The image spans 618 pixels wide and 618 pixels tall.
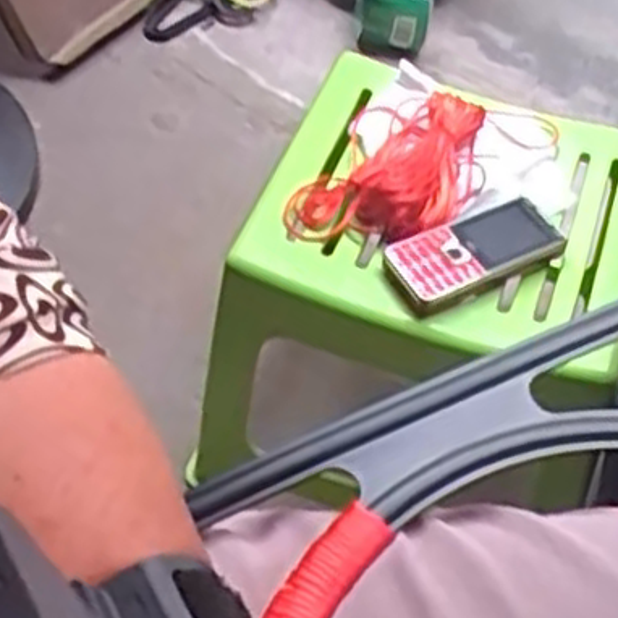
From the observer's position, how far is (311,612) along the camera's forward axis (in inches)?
13.67

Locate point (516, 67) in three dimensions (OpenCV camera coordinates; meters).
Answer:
(0.288, -0.336, 1.461)

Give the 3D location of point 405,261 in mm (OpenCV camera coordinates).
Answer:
(68, -34, 750)

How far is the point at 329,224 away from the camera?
2.537ft

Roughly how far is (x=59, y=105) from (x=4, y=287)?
1007mm

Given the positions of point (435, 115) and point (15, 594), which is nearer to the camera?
point (15, 594)

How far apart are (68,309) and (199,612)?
117 millimetres

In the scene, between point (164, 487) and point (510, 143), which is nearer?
point (164, 487)

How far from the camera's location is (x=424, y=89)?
85.3 cm

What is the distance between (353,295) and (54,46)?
2.292 ft

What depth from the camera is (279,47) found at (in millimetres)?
1399

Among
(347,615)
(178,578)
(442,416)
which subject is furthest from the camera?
(442,416)

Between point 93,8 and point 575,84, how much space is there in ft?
2.124

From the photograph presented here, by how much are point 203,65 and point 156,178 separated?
7.50 inches

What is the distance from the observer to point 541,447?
1.256 ft

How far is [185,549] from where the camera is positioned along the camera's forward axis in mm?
316

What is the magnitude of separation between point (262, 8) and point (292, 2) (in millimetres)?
58

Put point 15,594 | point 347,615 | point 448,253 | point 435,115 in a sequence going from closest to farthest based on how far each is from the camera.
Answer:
point 15,594 < point 347,615 < point 448,253 < point 435,115

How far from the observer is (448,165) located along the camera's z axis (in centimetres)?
80.4

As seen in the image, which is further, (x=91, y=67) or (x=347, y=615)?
(x=91, y=67)

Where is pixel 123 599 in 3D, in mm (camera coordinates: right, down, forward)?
(-49, 78, 295)

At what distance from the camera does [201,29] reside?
1417mm

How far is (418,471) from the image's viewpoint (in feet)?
1.263
